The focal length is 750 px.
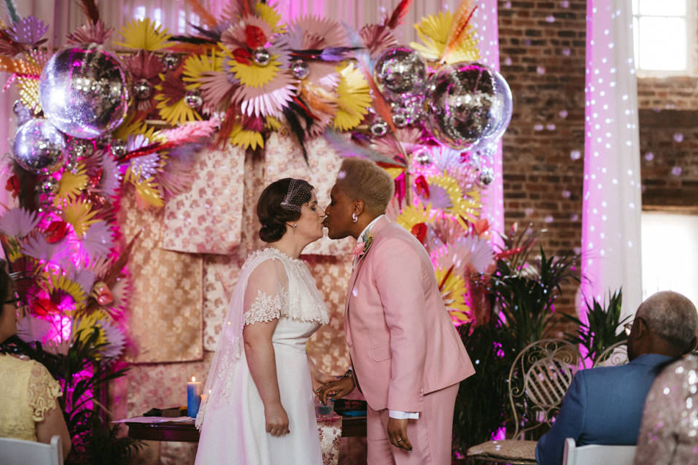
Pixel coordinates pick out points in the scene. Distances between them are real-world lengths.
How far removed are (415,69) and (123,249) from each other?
186cm

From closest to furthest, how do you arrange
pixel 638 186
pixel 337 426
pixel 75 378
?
pixel 337 426, pixel 75 378, pixel 638 186

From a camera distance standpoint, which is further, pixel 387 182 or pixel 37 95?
pixel 37 95

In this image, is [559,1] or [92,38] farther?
[559,1]

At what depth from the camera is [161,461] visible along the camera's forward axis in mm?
4157

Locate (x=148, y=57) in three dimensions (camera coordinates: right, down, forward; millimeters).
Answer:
(-1087, -950, 4059)

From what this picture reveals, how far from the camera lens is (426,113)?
4112mm

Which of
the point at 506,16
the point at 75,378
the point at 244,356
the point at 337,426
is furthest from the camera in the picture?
the point at 506,16

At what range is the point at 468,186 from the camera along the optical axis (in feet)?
14.1

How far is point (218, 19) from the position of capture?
200 inches

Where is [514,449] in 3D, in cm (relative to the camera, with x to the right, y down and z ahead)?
(80, 105, 362)

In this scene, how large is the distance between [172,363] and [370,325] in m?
1.92

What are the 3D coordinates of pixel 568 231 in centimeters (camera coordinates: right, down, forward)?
(178, -1, 611)

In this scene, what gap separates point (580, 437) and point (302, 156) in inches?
96.9

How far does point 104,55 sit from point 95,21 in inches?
11.4

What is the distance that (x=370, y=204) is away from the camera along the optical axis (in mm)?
2695

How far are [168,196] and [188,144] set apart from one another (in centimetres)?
30

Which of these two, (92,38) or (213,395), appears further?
(92,38)

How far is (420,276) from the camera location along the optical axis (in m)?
2.49

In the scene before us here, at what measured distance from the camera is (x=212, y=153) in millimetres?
4103

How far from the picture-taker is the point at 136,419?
3.26m

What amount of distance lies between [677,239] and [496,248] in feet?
8.01

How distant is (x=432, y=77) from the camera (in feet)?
13.5
